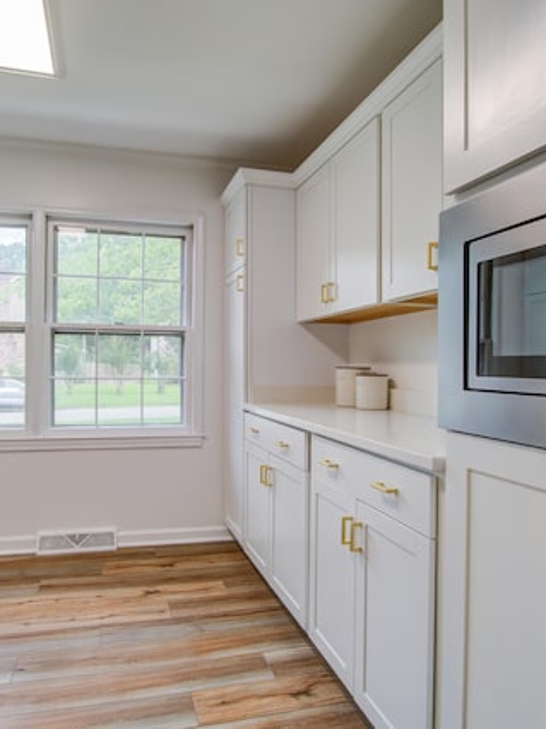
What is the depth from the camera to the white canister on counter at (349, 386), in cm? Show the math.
Opposite edges: (352, 365), (352, 407)
Actual size across the view ≈ 22.3 cm
Size in pixels = 407 - 365 = 42 px
Focal length ≈ 510 px
Depth = focal length × actual size / size in pixels = 510 × 22.3 / 42 = 270.8 cm
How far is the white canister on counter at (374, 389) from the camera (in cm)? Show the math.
Opposite edges: (372, 372), (372, 410)
Actual size across the view ≈ 18.8 cm
Size in pixels = 410 - 372 = 38 px
Depth = focal length × actual size / size in pixels = 510 × 18.8 / 38 = 252.3 cm
